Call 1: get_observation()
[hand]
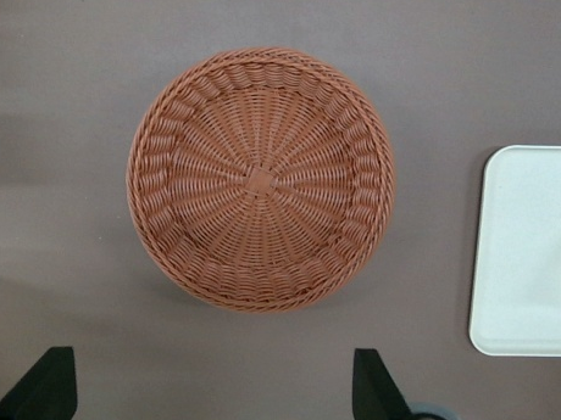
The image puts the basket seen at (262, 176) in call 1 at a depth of fifty-five centimetres.
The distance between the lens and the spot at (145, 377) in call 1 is sixty-one centimetres.
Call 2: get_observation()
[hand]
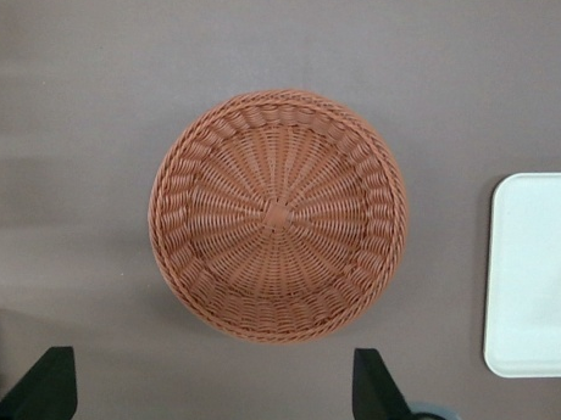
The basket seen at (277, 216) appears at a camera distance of fifty-seven centimetres.
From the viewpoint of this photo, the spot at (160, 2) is fifty-four centimetres away.
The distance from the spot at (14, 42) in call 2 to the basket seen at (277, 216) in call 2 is thirty-eight centimetres.
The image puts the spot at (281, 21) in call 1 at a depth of fifty-four centimetres.
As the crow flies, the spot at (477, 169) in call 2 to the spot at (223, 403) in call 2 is forty-four centimetres.
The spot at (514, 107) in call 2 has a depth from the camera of fifty-nine centimetres.
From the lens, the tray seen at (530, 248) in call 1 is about sixty centimetres away.
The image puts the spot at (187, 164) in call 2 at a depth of fifty-four centimetres.
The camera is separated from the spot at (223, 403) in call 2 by sixty-two centimetres.
